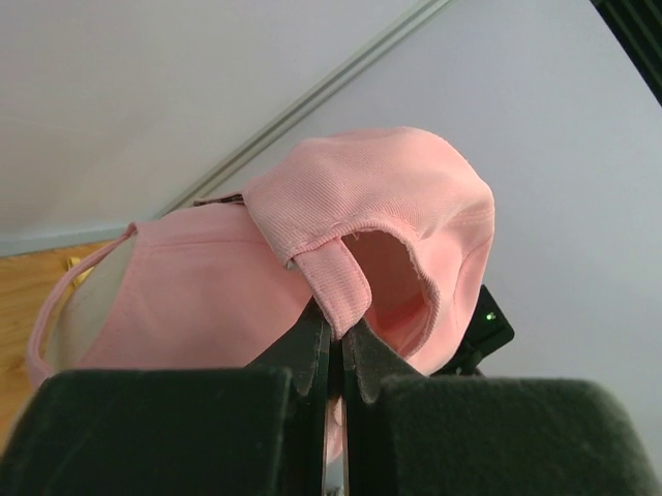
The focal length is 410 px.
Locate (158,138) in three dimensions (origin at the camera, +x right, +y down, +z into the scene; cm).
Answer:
(-26.5, -16.7, 59.6)

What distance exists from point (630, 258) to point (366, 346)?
0.818 metres

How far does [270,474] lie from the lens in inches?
1.25

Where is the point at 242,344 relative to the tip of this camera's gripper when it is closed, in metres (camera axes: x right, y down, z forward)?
(-0.039, 0.021, 0.021)

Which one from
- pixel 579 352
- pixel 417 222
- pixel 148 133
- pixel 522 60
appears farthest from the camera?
pixel 579 352

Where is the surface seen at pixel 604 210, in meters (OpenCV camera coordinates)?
(0.480, -0.074, 0.718)

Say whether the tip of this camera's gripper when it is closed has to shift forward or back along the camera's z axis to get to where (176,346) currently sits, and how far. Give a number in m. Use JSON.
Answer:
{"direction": "forward", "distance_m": 0.022}

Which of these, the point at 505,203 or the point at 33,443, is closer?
the point at 33,443

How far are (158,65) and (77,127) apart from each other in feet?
0.390

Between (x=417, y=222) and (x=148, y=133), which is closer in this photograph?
(x=417, y=222)

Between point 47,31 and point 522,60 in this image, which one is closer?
point 47,31

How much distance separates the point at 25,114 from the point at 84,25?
118 millimetres

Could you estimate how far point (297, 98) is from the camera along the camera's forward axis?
78.3 cm

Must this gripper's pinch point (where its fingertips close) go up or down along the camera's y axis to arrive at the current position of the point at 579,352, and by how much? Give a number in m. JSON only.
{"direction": "down", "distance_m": 0.176}

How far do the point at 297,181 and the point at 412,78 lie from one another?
705 millimetres

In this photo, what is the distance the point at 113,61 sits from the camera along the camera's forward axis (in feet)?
1.320

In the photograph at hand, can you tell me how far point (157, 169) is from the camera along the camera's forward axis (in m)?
0.689

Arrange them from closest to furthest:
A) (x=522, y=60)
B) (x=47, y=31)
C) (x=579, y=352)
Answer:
(x=47, y=31)
(x=522, y=60)
(x=579, y=352)

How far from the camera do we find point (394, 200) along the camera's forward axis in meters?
0.138

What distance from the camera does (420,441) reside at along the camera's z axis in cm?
3.1

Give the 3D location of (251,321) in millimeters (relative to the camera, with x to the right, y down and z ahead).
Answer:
(-36, 30, 172)

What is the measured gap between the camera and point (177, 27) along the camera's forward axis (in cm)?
41.6

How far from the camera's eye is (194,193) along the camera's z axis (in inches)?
34.01

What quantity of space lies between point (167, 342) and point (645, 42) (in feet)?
10.091

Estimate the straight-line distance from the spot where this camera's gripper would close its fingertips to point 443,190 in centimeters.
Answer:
5.8

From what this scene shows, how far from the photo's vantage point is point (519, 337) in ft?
2.560

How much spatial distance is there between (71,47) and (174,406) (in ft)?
1.449
